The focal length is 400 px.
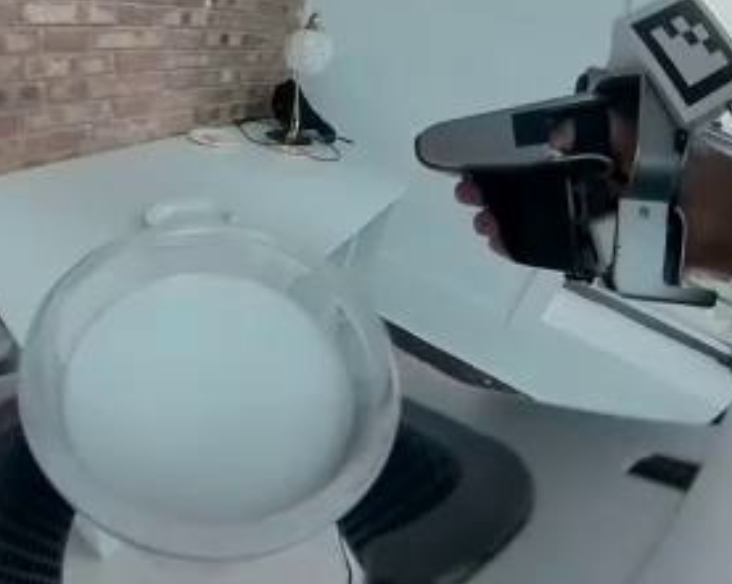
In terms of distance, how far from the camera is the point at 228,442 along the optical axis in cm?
7.9

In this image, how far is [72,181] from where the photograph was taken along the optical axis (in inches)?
25.02

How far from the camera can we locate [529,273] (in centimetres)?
144.9

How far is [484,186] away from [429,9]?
1215 mm

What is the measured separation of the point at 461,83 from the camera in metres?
1.236

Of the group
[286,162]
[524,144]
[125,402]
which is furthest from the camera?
[286,162]

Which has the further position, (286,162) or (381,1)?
(381,1)

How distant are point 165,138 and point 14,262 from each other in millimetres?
658

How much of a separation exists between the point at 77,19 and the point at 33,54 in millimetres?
129

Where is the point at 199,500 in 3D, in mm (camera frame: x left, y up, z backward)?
(28, -42, -73)

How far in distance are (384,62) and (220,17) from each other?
598 millimetres

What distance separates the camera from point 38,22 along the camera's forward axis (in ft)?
1.485

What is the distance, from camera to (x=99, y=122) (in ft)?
2.351

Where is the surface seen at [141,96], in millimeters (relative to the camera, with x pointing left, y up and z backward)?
(533, 476, -792)

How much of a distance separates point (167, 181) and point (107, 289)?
2.655ft

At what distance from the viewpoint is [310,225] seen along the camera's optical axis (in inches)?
31.49

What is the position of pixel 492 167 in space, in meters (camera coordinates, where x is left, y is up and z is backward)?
(-0.073, 0.065, -0.227)

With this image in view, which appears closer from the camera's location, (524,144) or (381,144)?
(524,144)

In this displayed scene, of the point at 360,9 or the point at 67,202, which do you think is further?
the point at 360,9

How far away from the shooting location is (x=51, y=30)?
0.488m

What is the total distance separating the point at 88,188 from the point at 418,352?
137.6 centimetres

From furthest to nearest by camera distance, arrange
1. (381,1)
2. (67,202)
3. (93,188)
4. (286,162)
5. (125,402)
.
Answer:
1. (381,1)
2. (286,162)
3. (93,188)
4. (67,202)
5. (125,402)

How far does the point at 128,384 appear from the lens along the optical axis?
0.075 m
